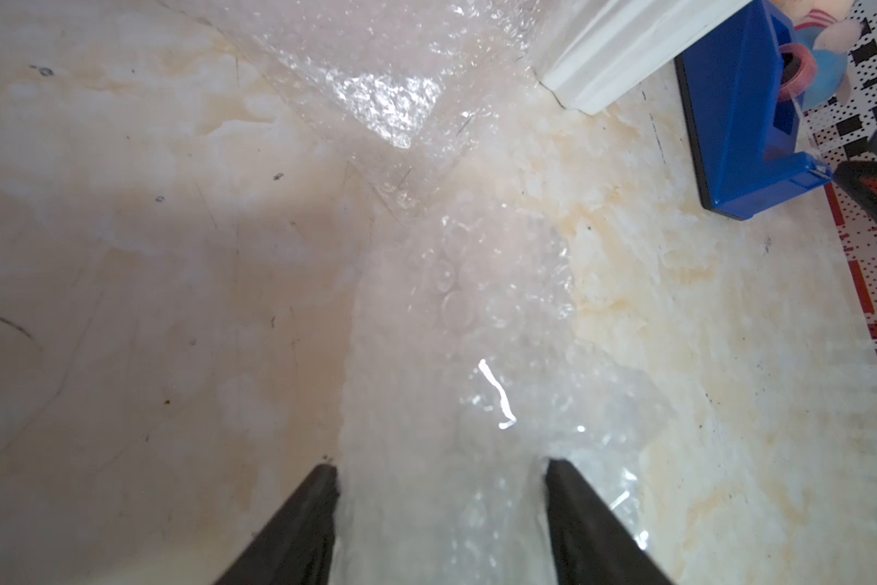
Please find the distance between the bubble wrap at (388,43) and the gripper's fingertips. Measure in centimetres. 15.7
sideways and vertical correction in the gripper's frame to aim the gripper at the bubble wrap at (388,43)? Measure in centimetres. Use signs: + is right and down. (-2.1, -10.1)
